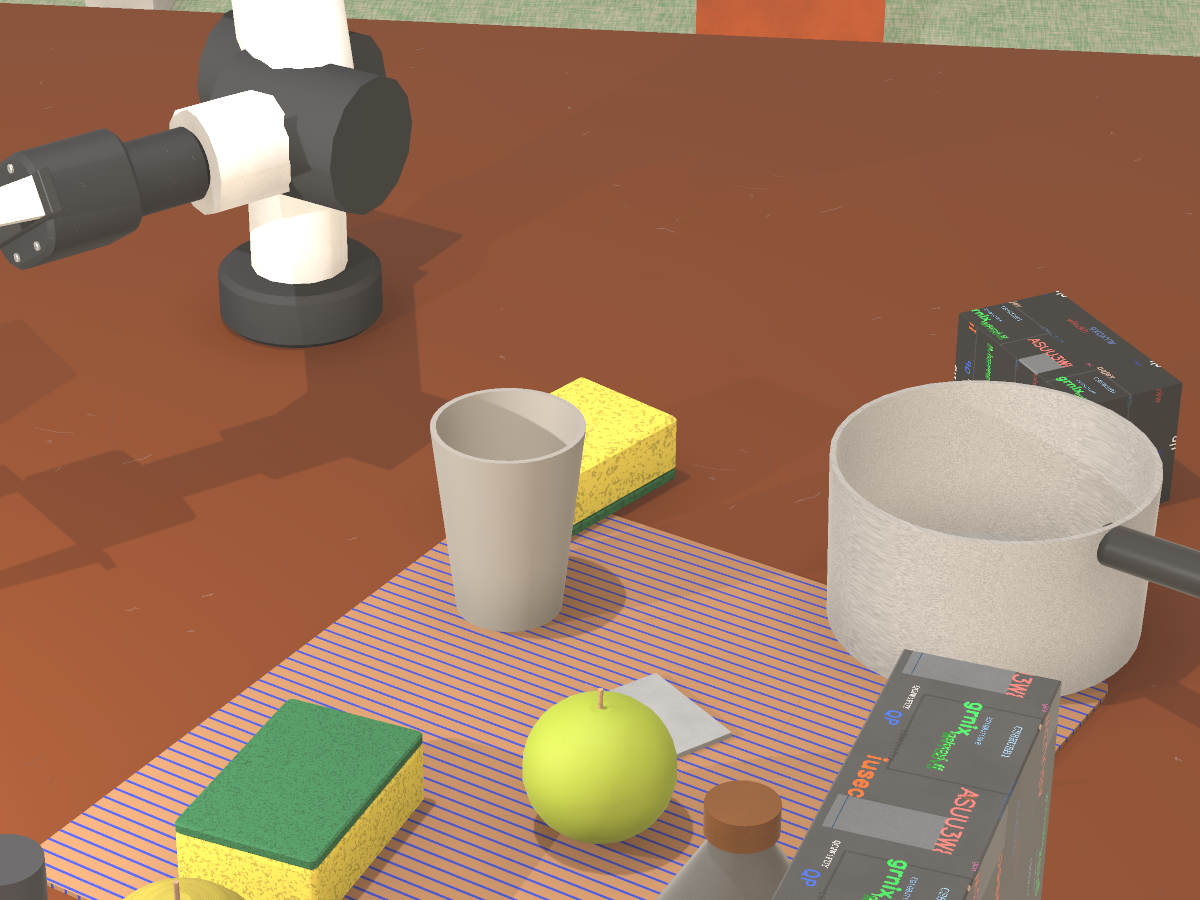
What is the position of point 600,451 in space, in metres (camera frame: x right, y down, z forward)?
(0.000, 0.001, 1.739)

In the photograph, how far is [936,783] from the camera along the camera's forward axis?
40.78 inches

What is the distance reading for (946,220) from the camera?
210.0 centimetres

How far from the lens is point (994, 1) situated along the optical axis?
181.17 inches

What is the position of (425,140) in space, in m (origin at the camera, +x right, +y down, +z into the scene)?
(-0.121, -0.215, 2.206)

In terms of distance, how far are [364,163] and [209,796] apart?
404mm

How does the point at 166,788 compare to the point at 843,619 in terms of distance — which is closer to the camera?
the point at 166,788

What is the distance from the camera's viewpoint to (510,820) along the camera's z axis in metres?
1.508

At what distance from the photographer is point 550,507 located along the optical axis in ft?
5.297

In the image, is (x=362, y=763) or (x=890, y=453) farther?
(x=890, y=453)

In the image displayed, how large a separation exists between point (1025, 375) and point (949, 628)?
0.756 ft

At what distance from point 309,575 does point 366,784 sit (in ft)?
0.850

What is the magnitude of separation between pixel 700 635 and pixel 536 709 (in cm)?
10.9

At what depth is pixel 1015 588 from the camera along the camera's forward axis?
5.129 ft

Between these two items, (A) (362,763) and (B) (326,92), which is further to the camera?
(B) (326,92)

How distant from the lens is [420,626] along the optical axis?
1657 millimetres

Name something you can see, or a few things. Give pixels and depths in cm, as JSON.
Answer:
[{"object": "sponge", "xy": [303, 805], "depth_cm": 145.1}, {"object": "pot", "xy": [998, 492], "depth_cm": 172.5}]

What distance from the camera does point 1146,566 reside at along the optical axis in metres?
1.540
